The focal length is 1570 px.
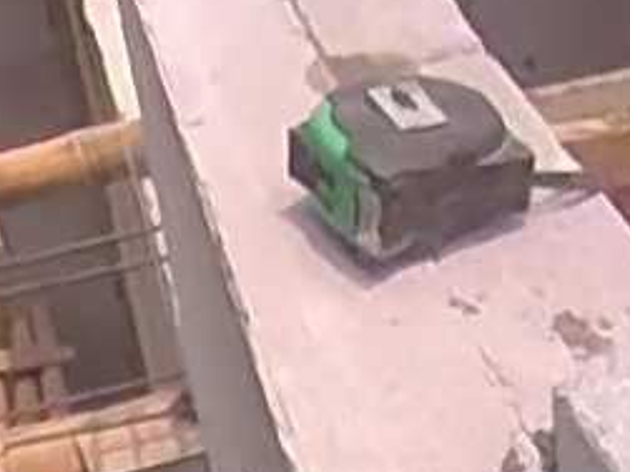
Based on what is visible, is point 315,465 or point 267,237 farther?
point 267,237

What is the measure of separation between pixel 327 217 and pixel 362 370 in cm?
9.5

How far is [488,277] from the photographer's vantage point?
56.6 centimetres

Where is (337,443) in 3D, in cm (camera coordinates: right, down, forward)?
(0.7, 6.6, 49.6)

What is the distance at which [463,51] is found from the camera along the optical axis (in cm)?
73.8

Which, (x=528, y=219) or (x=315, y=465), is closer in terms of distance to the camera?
(x=315, y=465)

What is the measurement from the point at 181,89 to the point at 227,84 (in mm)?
28

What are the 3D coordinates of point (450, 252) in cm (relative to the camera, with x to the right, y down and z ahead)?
(5.1, 0.6, 58.7)

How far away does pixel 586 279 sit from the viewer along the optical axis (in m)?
0.563

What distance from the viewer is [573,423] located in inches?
17.04

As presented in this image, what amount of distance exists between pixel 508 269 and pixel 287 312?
0.083 metres

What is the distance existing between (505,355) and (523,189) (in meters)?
0.088

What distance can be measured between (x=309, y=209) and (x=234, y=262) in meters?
0.038

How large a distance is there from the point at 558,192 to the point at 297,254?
0.350 ft

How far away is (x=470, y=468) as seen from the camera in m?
0.477

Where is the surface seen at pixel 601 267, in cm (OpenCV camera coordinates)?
(10.4, 1.1, 56.6)

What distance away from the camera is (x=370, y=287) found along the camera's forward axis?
1.855ft

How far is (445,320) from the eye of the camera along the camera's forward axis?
1.797ft

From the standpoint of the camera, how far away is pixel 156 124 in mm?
1195

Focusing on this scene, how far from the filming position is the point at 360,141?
571 mm
